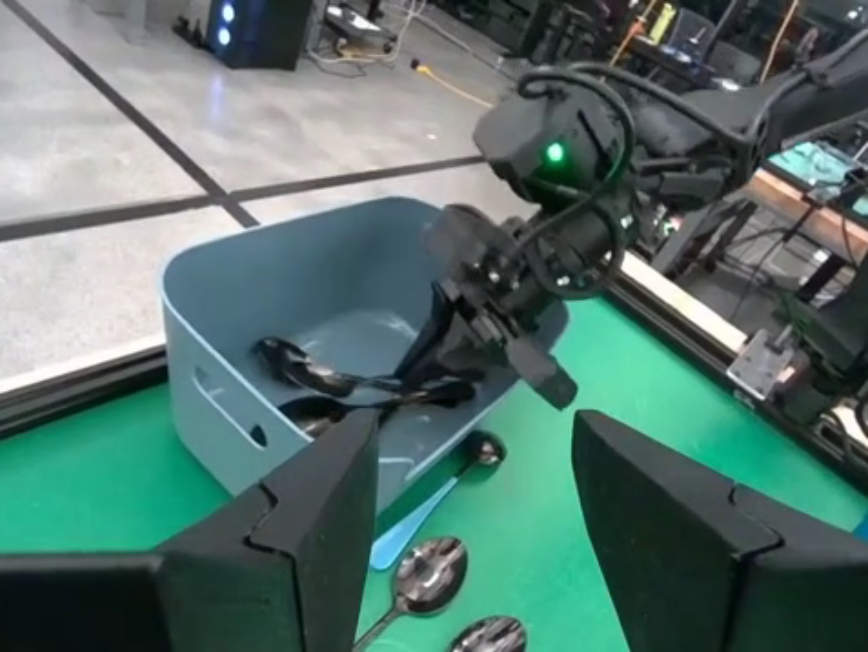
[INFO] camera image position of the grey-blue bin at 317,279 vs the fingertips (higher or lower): higher
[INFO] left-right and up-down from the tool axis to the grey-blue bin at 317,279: left: 0.095 metres, down: 0.064 metres
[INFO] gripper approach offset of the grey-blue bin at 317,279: 0.358 metres
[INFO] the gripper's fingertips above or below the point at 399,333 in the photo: below
